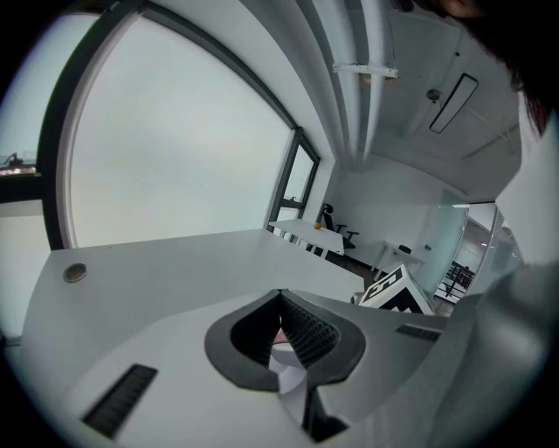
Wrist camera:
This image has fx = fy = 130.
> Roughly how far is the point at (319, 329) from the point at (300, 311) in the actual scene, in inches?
0.7
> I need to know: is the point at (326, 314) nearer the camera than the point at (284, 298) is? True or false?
true
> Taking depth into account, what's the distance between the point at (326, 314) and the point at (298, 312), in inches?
0.8
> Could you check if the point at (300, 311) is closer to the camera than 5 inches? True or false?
true
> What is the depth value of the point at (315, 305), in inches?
2.9
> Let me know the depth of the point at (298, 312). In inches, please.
3.0
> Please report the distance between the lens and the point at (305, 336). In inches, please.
2.8
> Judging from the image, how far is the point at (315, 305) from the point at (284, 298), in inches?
1.0
